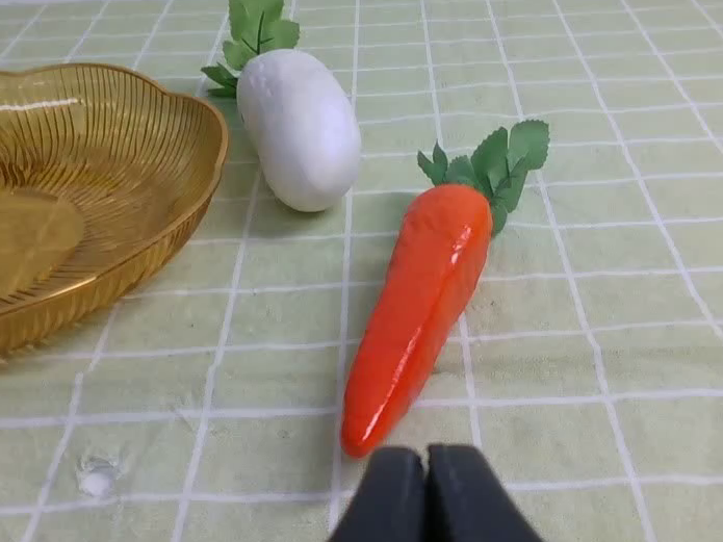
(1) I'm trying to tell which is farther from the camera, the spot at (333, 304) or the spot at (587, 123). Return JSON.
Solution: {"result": "spot at (587, 123)"}
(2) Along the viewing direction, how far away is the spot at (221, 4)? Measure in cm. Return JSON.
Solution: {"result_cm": 71}
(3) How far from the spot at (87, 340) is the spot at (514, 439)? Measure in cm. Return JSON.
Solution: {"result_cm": 18}
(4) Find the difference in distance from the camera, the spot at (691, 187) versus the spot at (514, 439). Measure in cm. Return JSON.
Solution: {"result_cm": 13}
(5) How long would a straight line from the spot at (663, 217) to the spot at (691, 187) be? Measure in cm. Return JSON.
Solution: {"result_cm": 3}
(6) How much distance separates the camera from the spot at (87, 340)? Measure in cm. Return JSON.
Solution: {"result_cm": 38}
